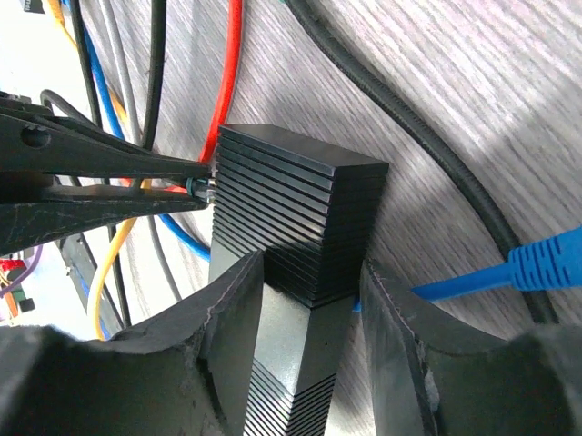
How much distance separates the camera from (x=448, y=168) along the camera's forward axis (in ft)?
0.378

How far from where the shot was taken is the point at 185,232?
0.850 ft

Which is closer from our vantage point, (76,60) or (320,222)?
(320,222)

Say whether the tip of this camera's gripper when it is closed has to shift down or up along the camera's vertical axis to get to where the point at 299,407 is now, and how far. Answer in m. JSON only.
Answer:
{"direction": "down", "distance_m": 0.060}

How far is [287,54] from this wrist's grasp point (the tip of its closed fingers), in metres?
0.085

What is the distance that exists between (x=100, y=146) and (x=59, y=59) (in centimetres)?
28.0

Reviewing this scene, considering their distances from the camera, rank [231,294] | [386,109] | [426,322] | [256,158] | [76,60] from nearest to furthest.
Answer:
[426,322]
[231,294]
[386,109]
[256,158]
[76,60]

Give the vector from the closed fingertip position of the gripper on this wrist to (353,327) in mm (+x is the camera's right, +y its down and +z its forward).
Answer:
(19, 30, 19)

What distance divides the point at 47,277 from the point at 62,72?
0.420 m

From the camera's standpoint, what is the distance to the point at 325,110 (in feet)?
0.502

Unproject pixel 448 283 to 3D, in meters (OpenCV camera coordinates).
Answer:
(0.051, 0.021, 0.123)

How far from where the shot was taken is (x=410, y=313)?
0.285 ft

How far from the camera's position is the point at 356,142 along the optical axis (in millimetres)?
145

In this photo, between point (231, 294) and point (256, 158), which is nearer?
point (231, 294)

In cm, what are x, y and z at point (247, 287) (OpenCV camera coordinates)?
(-1.2, 2.0, 11.6)

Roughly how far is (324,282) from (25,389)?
0.355ft

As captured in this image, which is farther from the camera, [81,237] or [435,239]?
[81,237]

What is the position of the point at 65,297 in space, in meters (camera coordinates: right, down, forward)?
(-0.333, 0.119, 0.606)

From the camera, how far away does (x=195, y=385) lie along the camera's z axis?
0.066 m

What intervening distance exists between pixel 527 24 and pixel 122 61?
9.43 inches

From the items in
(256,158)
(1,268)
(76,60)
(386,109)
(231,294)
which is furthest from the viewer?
(1,268)

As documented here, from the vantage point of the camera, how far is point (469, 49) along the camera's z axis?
4.24 inches

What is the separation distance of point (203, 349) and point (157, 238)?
21.5 cm

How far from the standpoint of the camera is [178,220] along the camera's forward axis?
271mm

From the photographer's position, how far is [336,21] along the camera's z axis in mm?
139

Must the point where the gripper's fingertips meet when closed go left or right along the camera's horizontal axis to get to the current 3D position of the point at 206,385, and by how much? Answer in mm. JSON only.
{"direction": "left", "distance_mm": 23}

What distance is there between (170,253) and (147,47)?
0.457ft
